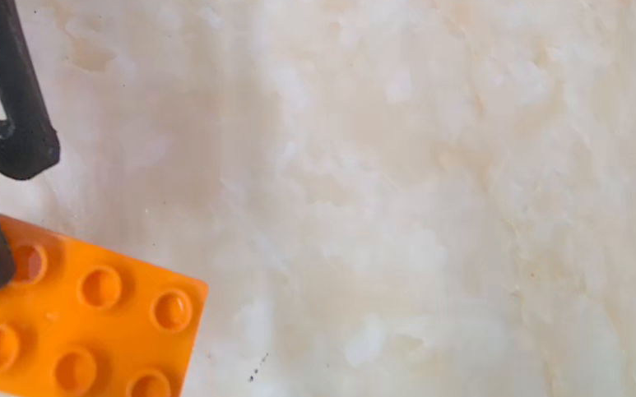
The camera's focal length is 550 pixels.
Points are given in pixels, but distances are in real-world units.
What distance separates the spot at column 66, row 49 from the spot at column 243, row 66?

0.090 m

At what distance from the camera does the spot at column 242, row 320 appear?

0.268 m

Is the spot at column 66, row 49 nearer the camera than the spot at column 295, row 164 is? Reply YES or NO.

YES

